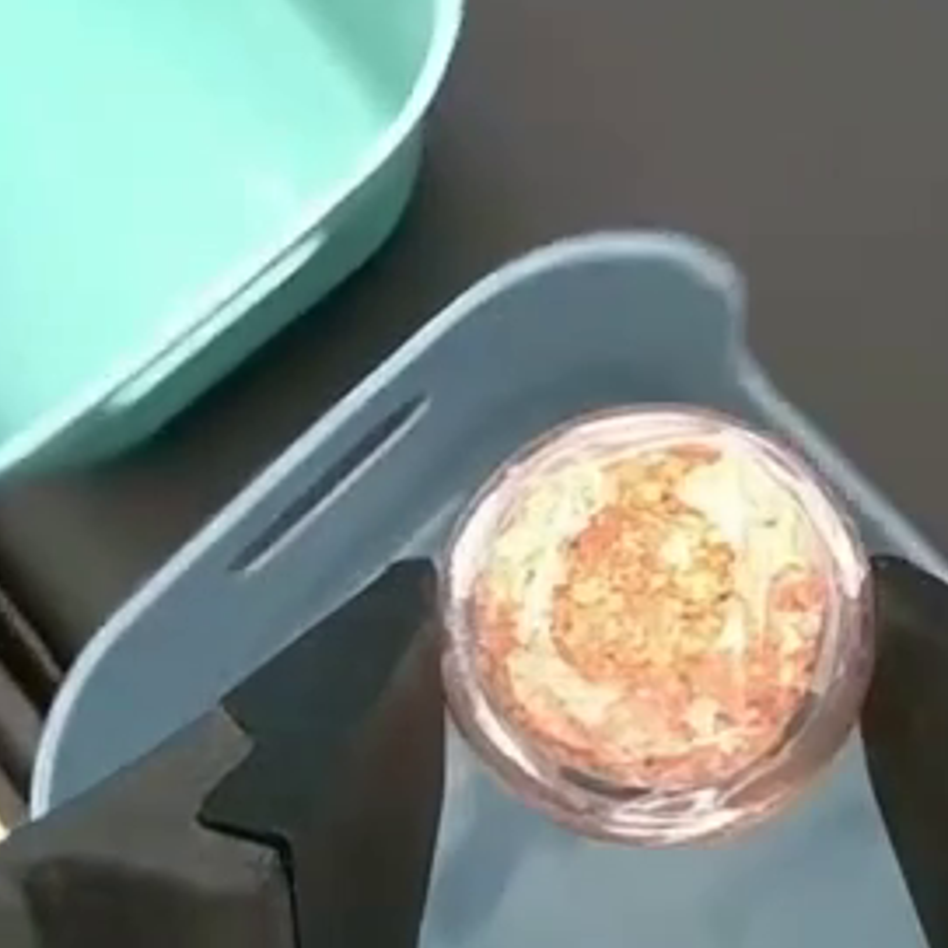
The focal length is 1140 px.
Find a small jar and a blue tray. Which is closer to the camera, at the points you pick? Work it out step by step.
Small jar: pixel (652, 571), depth ≈ 9.5 cm
Blue tray: pixel (739, 942), depth ≈ 24.2 cm
Comparison: 9.5 < 24.2
Closer to the camera: small jar
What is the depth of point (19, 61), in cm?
26.5
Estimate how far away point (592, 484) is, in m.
0.099
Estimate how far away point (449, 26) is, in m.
0.185
